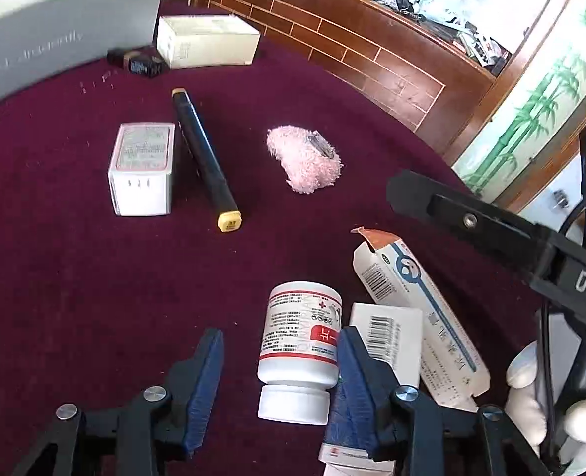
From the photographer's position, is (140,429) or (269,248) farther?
(269,248)

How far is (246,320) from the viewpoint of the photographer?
0.492 feet

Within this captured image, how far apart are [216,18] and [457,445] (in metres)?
0.42

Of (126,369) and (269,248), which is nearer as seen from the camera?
(126,369)

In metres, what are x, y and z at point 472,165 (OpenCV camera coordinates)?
(0.568, -0.238, 0.826)

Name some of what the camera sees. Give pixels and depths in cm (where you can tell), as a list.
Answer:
- grey storage box (26,56)
- white pill bottle (300,350): 11.6 cm
- small white box (141,172): 14.1 cm
- cream carton (205,42): 26.5 cm
- maroon-covered worktop (26,301): 11.2 cm
- black marker (205,161): 18.6 cm

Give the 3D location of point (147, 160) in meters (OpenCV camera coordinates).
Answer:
(-0.078, -0.043, 0.147)

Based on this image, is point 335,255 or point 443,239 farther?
point 443,239

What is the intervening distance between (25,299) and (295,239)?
16.5cm

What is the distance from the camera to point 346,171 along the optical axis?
245 millimetres

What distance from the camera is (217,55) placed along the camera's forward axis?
0.28 meters

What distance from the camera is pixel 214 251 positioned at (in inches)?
6.56

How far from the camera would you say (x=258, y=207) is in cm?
19.5

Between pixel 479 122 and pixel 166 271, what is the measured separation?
848mm

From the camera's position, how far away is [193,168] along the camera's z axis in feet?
0.65

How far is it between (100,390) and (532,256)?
0.573 ft

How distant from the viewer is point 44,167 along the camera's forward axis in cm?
15.9

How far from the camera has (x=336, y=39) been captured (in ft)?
2.45
